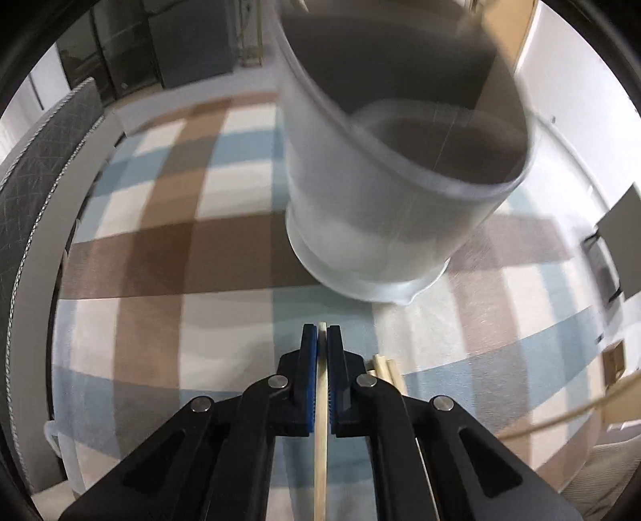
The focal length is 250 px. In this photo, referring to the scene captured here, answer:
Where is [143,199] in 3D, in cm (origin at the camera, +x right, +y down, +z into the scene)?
(-17.3, -7.2, 18.9)

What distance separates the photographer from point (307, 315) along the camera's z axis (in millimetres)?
151

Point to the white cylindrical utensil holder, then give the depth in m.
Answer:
(361, 225), 0.087 m

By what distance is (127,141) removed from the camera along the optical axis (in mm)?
241

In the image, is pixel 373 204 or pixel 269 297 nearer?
pixel 373 204

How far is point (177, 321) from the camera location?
14.4cm

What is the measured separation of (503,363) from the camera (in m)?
0.139

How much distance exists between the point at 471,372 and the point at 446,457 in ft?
0.395

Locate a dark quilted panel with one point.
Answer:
[36, 180]

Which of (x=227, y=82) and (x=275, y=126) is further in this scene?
(x=227, y=82)

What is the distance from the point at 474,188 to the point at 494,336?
0.458 feet

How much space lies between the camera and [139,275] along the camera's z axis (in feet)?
0.512

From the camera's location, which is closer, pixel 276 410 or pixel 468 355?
pixel 276 410

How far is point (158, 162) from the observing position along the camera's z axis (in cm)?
21.4

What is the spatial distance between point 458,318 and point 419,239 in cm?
10.2

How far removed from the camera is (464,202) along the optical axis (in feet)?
0.212

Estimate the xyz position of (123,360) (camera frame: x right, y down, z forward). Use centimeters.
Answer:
(-14.0, 6.2, 12.7)

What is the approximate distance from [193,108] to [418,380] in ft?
1.370

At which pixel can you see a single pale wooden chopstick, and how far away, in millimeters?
[321,441], 104 millimeters

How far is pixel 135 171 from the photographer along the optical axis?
0.687 feet
